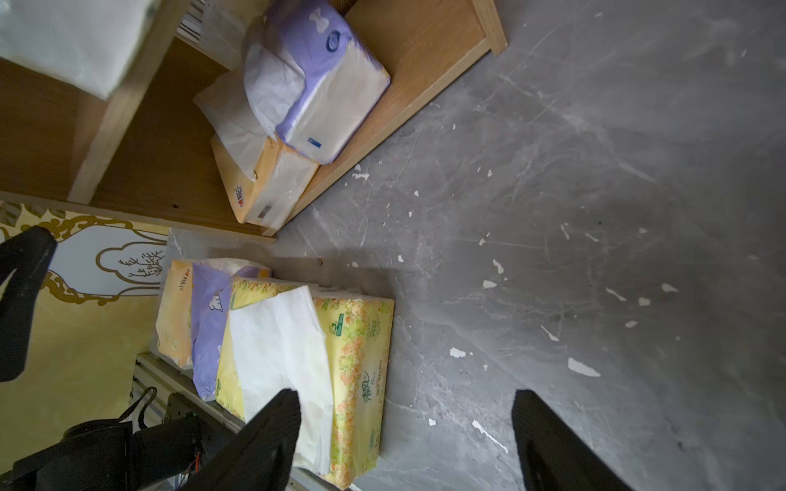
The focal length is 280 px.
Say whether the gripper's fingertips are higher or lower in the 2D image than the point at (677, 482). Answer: Higher.
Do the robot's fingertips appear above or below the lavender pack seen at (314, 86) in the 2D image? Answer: Below.
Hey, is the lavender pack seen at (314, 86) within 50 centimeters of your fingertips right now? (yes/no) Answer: Yes.
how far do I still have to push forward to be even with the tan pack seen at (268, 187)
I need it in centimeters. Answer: 20.1
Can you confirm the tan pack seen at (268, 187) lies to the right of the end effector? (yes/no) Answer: No.
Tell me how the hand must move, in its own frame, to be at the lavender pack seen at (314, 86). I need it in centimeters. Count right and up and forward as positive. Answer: (-7.0, 9.7, 18.2)
